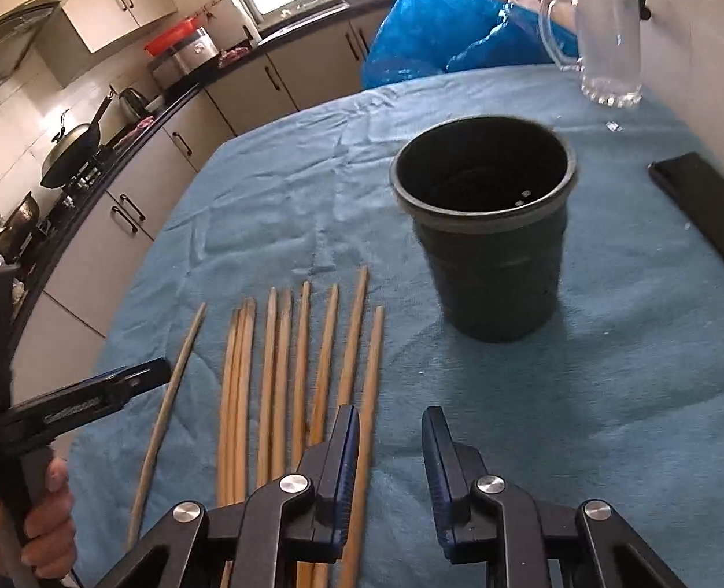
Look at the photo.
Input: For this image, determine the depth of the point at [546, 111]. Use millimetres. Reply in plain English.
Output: Roughly 312 mm from the viewpoint.
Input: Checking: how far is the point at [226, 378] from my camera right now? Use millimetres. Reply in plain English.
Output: The point at [226, 378] sits about 243 mm away.
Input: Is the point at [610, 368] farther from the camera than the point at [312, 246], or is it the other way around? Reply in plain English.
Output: The point at [312, 246] is the farther one.
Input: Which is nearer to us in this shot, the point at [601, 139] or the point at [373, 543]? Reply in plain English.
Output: The point at [373, 543], by the look of it.
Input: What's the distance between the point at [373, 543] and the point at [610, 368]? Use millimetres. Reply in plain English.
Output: My estimate is 157 mm.
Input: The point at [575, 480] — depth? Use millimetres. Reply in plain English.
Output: I'd estimate 130 mm.
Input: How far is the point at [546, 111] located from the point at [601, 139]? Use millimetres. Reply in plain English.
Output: 76 mm
